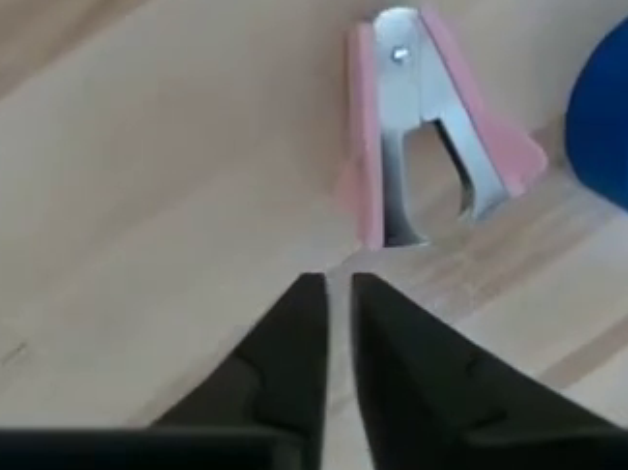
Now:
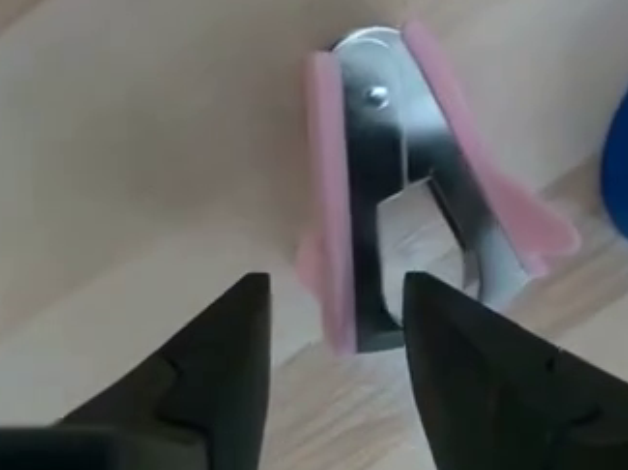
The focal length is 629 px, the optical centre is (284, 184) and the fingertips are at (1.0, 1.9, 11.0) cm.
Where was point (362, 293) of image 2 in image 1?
[390, 198]
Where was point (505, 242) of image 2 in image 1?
[491, 167]
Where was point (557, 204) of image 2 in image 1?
[532, 139]
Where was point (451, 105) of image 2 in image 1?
[454, 66]
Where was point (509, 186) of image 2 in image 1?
[497, 122]
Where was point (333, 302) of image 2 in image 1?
[365, 208]
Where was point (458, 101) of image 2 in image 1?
[460, 63]
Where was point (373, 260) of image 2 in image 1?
[396, 178]
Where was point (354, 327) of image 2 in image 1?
[382, 227]
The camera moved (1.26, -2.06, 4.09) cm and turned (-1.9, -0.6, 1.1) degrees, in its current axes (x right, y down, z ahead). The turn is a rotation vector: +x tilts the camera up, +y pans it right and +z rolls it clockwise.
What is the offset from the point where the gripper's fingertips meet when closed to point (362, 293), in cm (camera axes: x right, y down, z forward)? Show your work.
Same point in image 1: (390, 198)
Lens distortion: small
Corrected for the turn = (390, 198) rotated by (1.9, 0.6, -1.1) degrees = (397, 175)
Disparity in y = 175 - 293 = -118 px
Pixels from centre = 175 - 184 = -9 px
Depth = (focal length * move down - pixels from centre * move ahead) / disparity = (629 * (-2.06) - (-9) * 4.09) / (-118) = (-1295.74 - (-36.81)) / (-118) = -1258.93 / (-118) = 10.7 cm
Right of the camera = (x - centre x) * depth / focal length = (362 - 284) * 10.7 / 629 = 1.3 cm
Down from the camera = (y - centre y) * depth / focal length = (293 - 184) * 10.7 / 629 = 1.9 cm
From the fingertips = (right, down, depth) - fingertips = (1.3, 1.9, 10.7) - (1.0, 1.9, 11.0) = (0.3, 0.0, -0.3) cm
Between the fingers? yes
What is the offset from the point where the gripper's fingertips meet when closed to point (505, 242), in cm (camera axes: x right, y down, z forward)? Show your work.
Same point in image 1: (491, 167)
Lens distortion: small
Corrected for the turn = (491, 167) rotated by (1.9, 0.6, -1.1) degrees = (498, 142)
Disparity in y = 142 - 242 = -100 px
Pixels from centre = 142 - 184 = -42 px
Depth = (focal length * move down - pixels from centre * move ahead) / disparity = (629 * (-2.06) - (-42) * 4.09) / (-100) = (-1295.74 - (-171.78)) / (-100) = -1123.96 / (-100) = 11.2 cm
Right of the camera = (x - centre x) * depth / focal length = (505 - 284) * 11.2 / 629 = 3.9 cm
Down from the camera = (y - centre y) * depth / focal length = (242 - 184) * 11.2 / 629 = 1.0 cm
From the fingertips = (right, down, depth) - fingertips = (3.9, 1.0, 11.2) - (1.0, 1.9, 11.0) = (2.9, -0.9, 0.2) cm
Between the fingers? maybe
